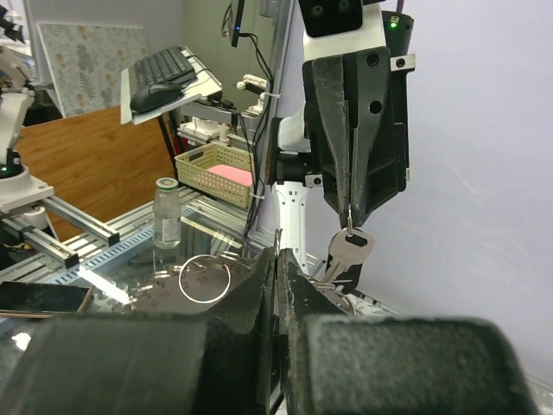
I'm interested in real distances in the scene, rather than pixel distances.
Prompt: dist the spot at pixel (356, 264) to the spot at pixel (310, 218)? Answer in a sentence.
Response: The estimated distance from the spot at pixel (310, 218) to the spot at pixel (356, 264) is 671 mm.

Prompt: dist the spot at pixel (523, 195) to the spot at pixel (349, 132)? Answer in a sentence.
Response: The estimated distance from the spot at pixel (349, 132) to the spot at pixel (523, 195) is 574 mm.

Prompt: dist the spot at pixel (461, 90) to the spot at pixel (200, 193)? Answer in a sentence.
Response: The estimated distance from the spot at pixel (200, 193) to the spot at pixel (461, 90) is 767 mm.

